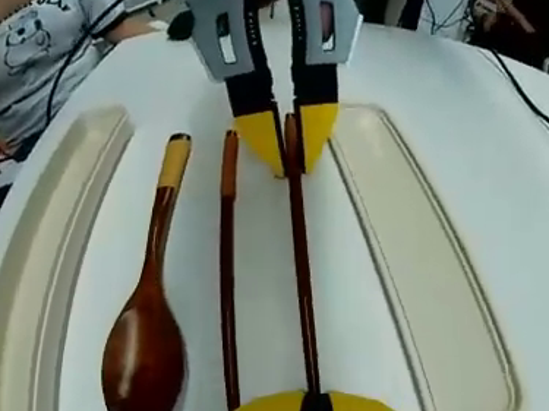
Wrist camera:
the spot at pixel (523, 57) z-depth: 1322 mm
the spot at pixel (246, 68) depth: 144 mm
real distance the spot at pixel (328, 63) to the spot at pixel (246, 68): 40 mm
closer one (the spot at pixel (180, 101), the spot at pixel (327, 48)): the spot at pixel (327, 48)
